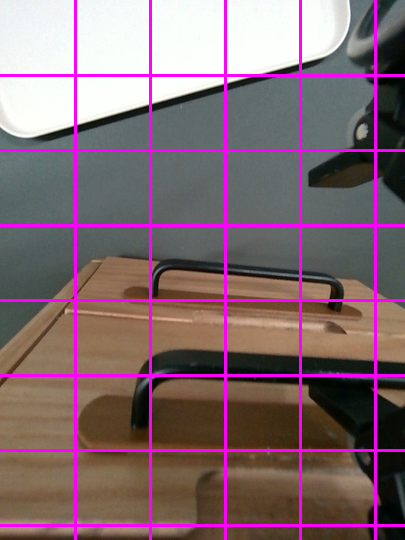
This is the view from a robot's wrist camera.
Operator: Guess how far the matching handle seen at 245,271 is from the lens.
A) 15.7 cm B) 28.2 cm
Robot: B
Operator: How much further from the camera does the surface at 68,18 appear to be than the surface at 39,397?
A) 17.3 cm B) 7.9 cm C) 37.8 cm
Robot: A
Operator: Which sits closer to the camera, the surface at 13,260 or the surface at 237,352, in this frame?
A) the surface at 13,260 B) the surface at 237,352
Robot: B
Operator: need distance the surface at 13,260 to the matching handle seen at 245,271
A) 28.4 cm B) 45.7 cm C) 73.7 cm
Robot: A
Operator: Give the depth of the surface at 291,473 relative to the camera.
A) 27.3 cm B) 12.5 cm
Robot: B
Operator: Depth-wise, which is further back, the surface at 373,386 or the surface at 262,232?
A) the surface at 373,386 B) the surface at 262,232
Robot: B
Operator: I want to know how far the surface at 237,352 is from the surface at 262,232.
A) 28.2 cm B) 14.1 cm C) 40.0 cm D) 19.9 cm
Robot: A
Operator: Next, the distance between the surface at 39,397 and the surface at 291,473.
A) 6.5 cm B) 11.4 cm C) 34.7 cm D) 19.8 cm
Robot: B
